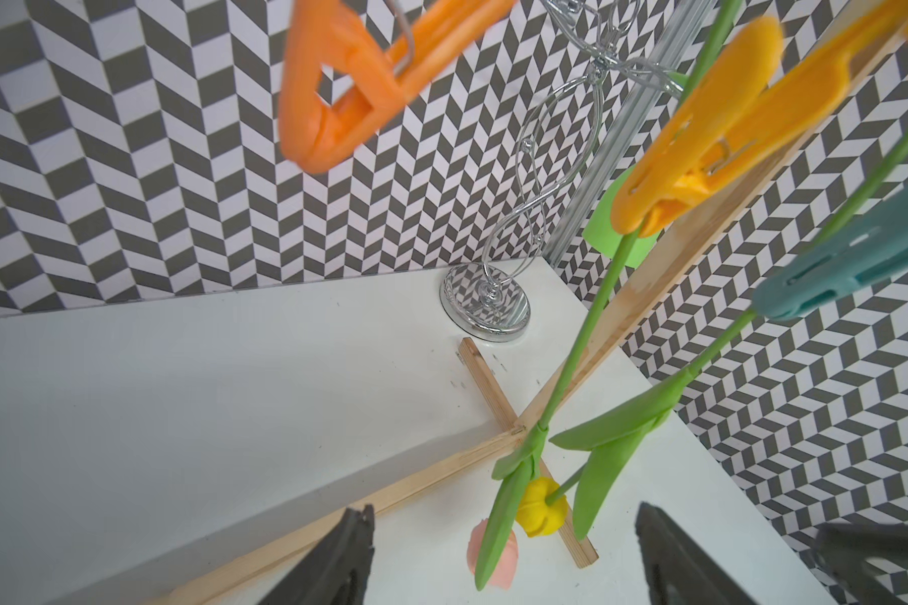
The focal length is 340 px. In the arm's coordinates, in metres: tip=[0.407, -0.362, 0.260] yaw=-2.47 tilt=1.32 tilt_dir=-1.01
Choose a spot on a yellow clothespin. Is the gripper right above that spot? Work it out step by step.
Yellow clothespin: pixel (733, 122)
Where the gripper would land: below the picture
Gap right in the picture ≈ 0.024 m
Gap up in the picture ≈ 0.054 m
Picture right, in the arm's axes = (cos(yaw), sin(yaw)) = (cos(-2.47), sin(-2.47)) = (-0.783, -0.622)
Picture up, in the arm's axes = (-sin(yaw), cos(yaw)) = (0.622, -0.783)
Move = gap right × picture right + gap up × picture up = 0.024 × (-0.783, -0.622) + 0.054 × (0.622, -0.783) = (0.015, -0.057) m
Goal = tip + move = (0.407, -0.362) + (0.015, -0.057) = (0.422, -0.419) m
Distance to move = √(0.015² + (-0.057)²) = 0.059 m
Lined up (within 0.02 m)? 0.059 ≥ 0.02, so no
